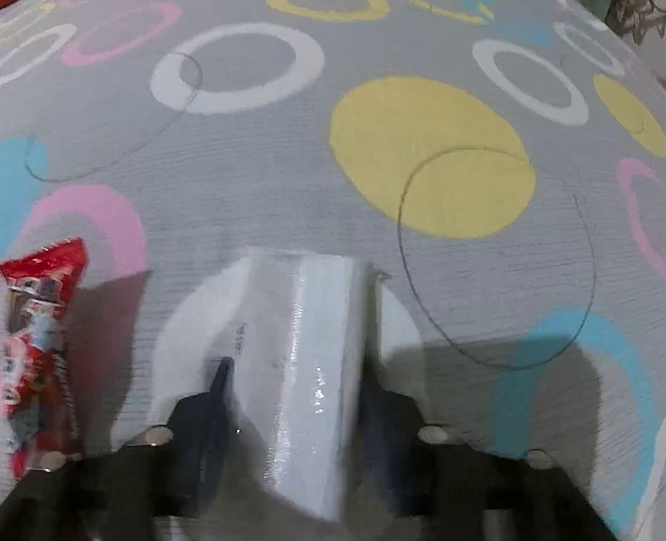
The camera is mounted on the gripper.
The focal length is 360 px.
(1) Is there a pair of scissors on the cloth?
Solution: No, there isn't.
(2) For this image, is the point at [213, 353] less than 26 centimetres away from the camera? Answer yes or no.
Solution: Yes.
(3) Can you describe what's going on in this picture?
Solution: A dark gripper reaches in from the bottom of the view, with its two jaws on either side of a white pack in shiny clear plastic. A red, multicolored wrapper stands off to the left. Everything is on a grey cloth printed with white, yellow, pink and blue circles and rings.
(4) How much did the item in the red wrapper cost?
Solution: I can't tell its price from the photo.
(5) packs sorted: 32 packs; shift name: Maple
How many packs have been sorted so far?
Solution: So far, 32 packs have been sorted.
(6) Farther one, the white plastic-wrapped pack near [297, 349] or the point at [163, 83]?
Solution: The point at [163, 83].
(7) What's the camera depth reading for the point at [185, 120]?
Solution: Approximately 16.1 centimetres.
